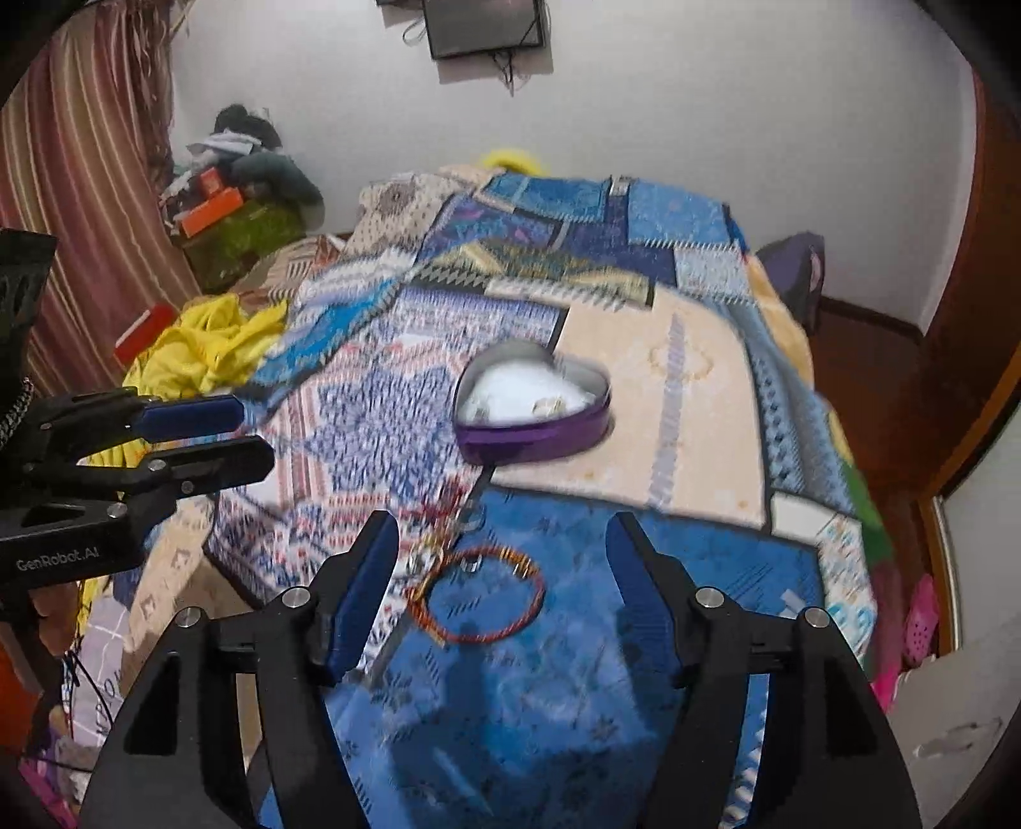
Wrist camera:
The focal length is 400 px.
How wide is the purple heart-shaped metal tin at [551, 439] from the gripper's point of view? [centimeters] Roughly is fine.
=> 10 centimeters
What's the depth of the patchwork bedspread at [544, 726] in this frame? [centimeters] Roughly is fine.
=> 13 centimeters
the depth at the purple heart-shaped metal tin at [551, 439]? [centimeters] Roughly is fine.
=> 22 centimeters
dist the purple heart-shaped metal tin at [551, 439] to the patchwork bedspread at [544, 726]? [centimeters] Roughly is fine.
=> 15 centimeters
